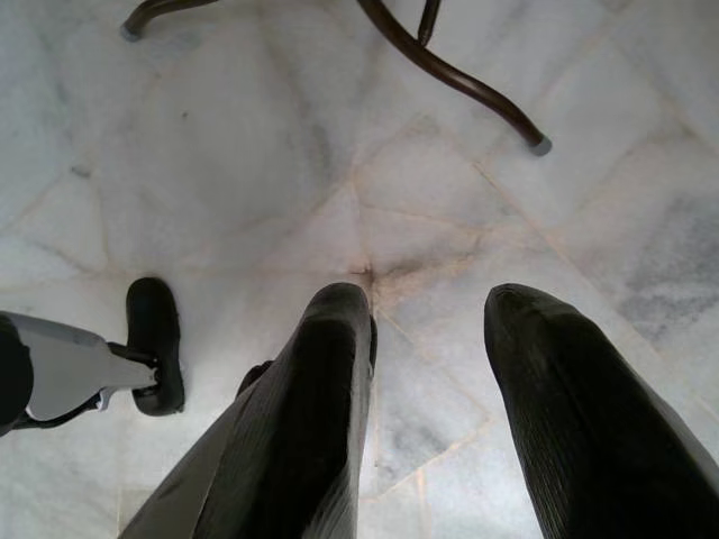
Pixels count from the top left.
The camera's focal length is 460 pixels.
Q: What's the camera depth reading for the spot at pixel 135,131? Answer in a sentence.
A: The spot at pixel 135,131 has a depth from the camera of 26.8 inches.
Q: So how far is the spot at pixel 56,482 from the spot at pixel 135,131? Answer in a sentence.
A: distance from the spot at pixel 56,482 to the spot at pixel 135,131 is roughly 20.9 inches
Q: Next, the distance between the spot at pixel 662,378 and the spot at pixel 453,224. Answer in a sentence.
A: The estimated distance from the spot at pixel 453,224 to the spot at pixel 662,378 is 14.2 inches.
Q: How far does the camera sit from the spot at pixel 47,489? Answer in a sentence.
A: Measured from the camera, the spot at pixel 47,489 is 26.0 inches away.
